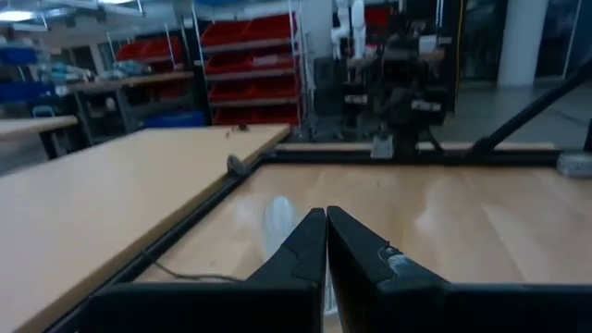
What distance is the surface at (271,264) from the camera at (centimeters)? Round it. Don't use digits. seven centimetres
So how far away from us is the surface at (339,275) in this picture (centimeters)? Round it. Don't use digits. eight centimetres
What's the z-distance of the surface at (384,187) from the camera (centimeters)? Round it. Don't use digits. fifty-five centimetres
Tell which is farther away: the surface at (350,167) or the surface at (344,36). the surface at (344,36)
Depth of the surface at (466,184) from the viewer (centimeters)? Round it. Don't use digits. fifty-two centimetres
Camera-to-surface at (104,36) range (centimeters)? Round it. Don't use digits. three hundred ninety-seven centimetres
Tell me how far it is between the surface at (466,184) and the surface at (384,187). In centimeters, please. Round it. Don't use digits. fourteen centimetres
In three-dimensional space, how far apart are the surface at (271,264) and the surface at (339,275) (centimeters)? Round it. Don't use digits. three centimetres
